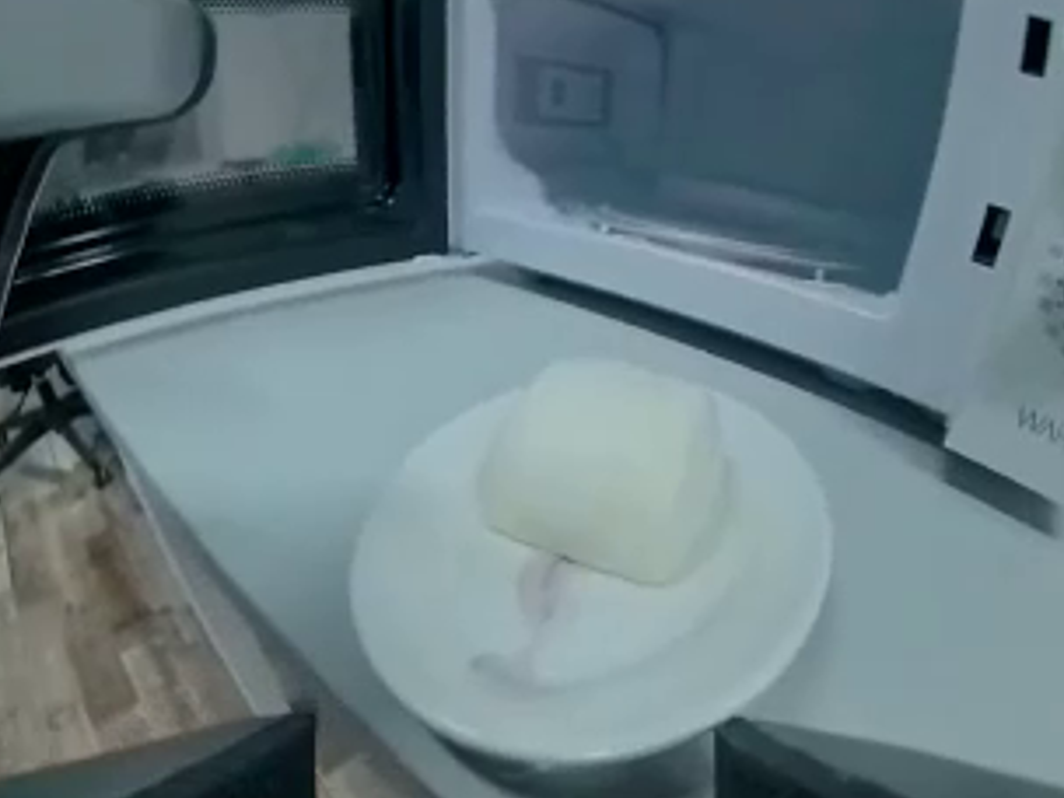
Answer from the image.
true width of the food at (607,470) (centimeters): 5.9
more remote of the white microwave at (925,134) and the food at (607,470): white microwave
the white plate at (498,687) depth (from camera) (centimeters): 10.4
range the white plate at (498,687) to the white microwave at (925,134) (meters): 0.511
